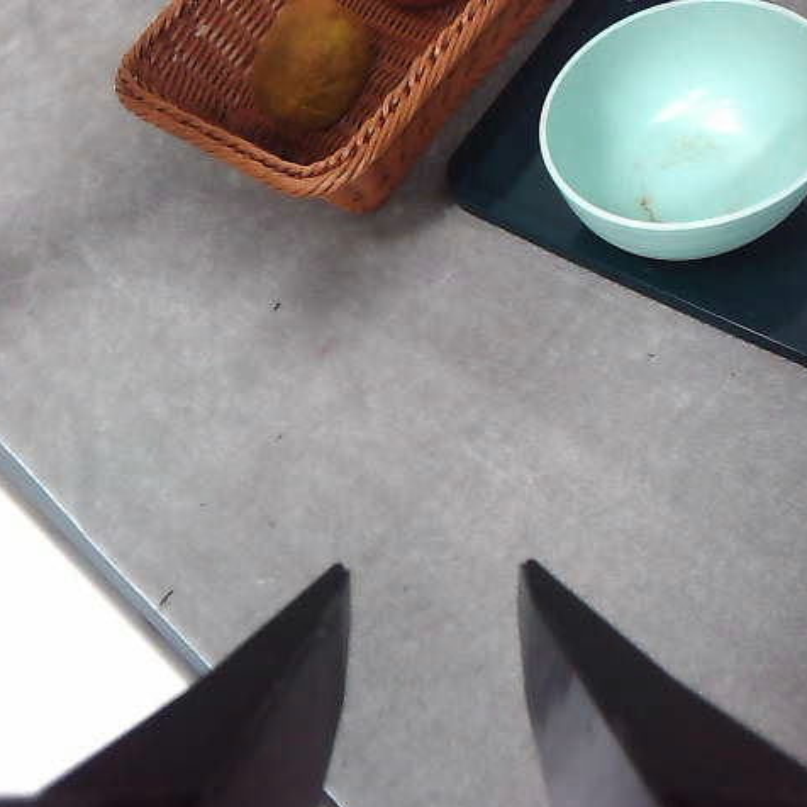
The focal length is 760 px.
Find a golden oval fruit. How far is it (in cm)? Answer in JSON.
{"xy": [311, 58], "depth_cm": 39.8}
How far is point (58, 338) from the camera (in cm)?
45.4
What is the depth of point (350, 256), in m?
0.41
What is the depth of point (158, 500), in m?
0.39
